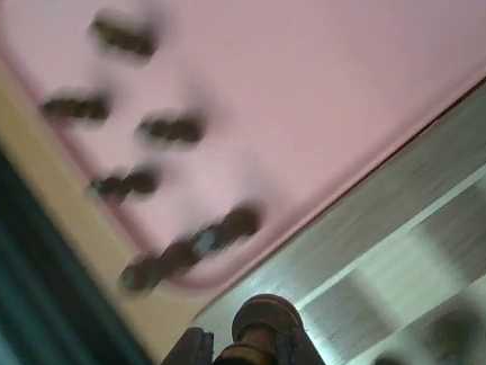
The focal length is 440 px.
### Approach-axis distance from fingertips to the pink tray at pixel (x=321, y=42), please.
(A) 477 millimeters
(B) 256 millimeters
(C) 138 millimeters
C

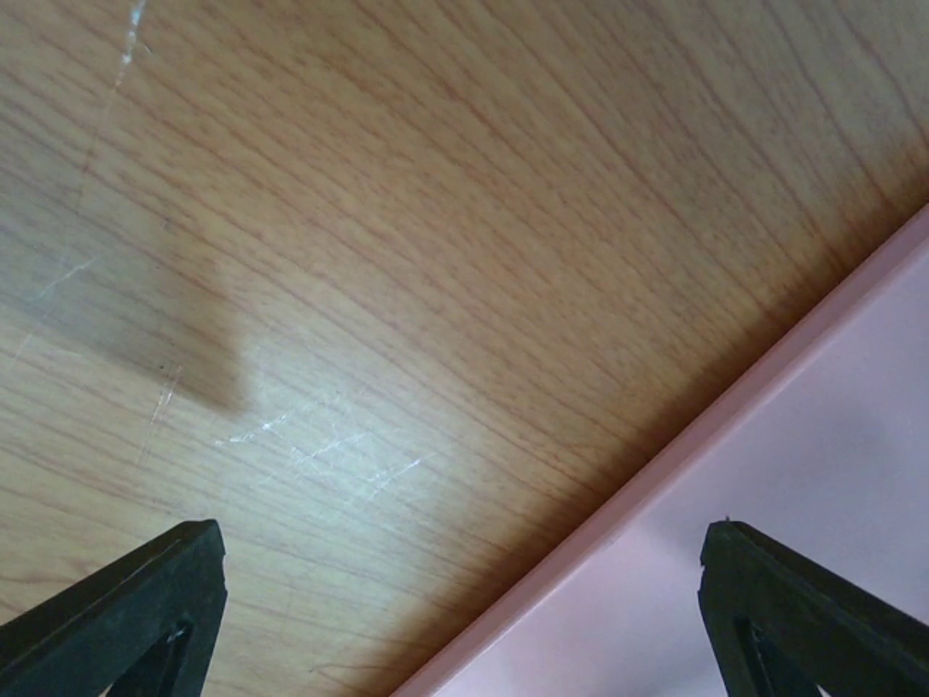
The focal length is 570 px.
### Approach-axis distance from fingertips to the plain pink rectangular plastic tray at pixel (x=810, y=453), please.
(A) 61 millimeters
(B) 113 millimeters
A

